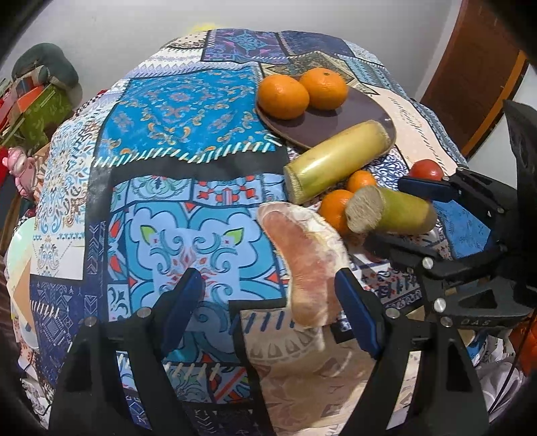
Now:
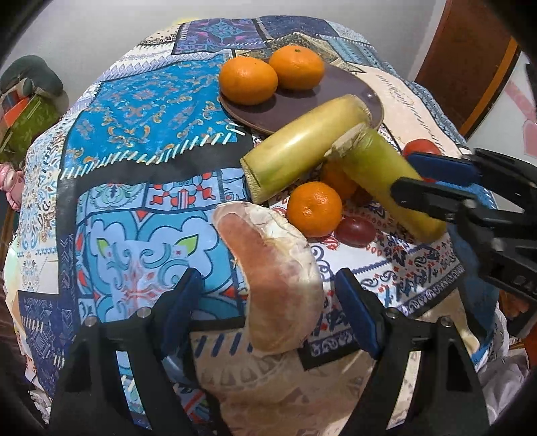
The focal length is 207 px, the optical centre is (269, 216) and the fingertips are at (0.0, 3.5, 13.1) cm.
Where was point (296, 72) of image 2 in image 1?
[325, 94]
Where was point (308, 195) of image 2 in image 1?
[338, 201]
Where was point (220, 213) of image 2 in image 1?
[265, 210]
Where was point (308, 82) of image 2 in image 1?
[334, 103]
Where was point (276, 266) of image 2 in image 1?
[316, 254]
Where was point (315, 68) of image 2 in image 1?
[341, 91]
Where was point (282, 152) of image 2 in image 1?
[321, 164]
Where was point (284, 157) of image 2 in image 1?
[323, 168]
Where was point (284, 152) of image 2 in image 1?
[322, 164]
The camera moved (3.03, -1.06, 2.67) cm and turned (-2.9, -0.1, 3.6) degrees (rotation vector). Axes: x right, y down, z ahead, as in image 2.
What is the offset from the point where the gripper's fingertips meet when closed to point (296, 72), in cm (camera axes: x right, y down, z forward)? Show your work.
In image 1: (325, 94)
Lens distortion: too large to triangulate
Estimated depth ≈ 18.4 cm
Right of the camera ≈ 3.0 cm
Down from the camera ≈ -15.7 cm
Offset = (right, down, depth) - fingertips = (3.0, -15.7, 18.4) - (0.0, 3.5, 13.1) = (3.0, -19.2, 5.3) cm
Between the fingers? no
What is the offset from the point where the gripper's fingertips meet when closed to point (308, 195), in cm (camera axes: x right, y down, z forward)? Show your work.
In image 1: (338, 201)
Lens distortion: too large to triangulate
Estimated depth ≈ 12.6 cm
Right of the camera = (x - centre x) × depth / focal length = (308 - 269) × 12.6 / 207 = 2.4 cm
Down from the camera = (y - centre y) × depth / focal length = (195 - 216) × 12.6 / 207 = -1.3 cm
Offset = (right, down, depth) - fingertips = (2.4, -1.3, 12.6) - (0.0, 3.5, 13.1) = (2.4, -4.8, -0.5) cm
Between the fingers? no
